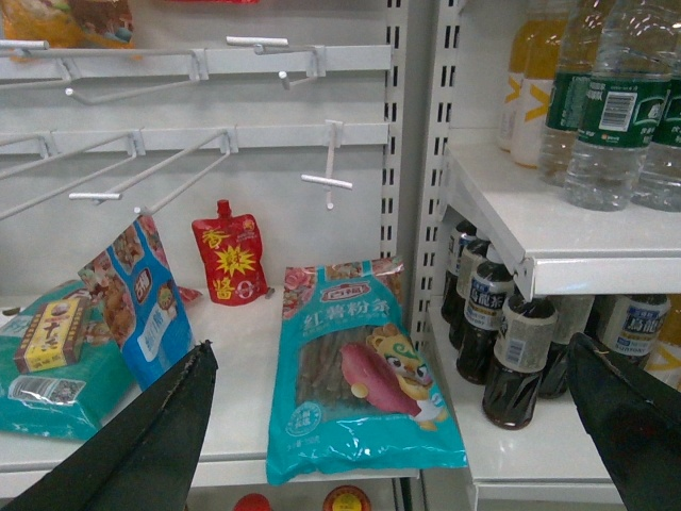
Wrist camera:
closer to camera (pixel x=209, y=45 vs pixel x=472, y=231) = pixel x=209, y=45
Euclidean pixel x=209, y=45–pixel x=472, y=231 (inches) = 17.7
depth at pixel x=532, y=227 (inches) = 15.0
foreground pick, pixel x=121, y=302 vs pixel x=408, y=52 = pixel x=121, y=302
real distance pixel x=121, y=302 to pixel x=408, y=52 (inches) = 19.3
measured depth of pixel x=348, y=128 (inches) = 23.8
